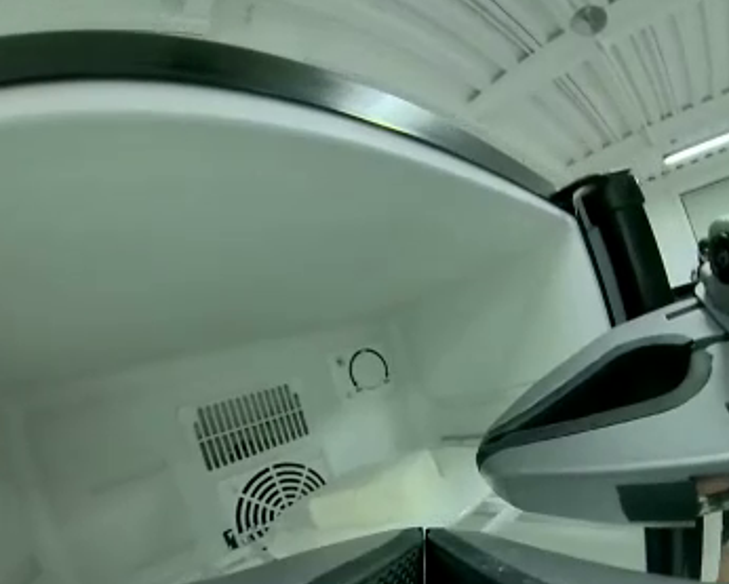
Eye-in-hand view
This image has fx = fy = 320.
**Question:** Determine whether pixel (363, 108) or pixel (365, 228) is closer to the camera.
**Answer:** pixel (363, 108)

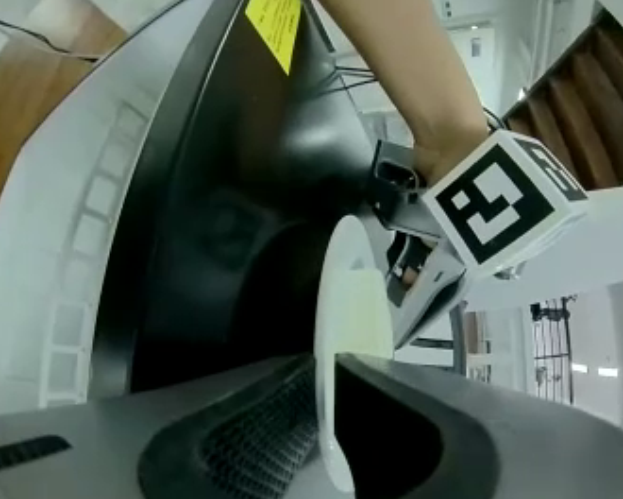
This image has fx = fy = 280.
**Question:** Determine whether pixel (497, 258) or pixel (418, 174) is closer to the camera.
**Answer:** pixel (497, 258)

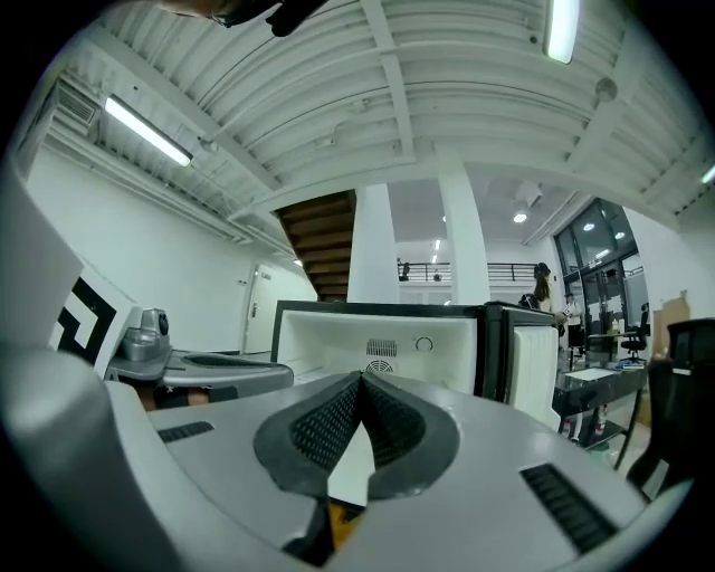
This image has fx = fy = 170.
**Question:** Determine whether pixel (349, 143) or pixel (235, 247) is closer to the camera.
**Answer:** pixel (349, 143)

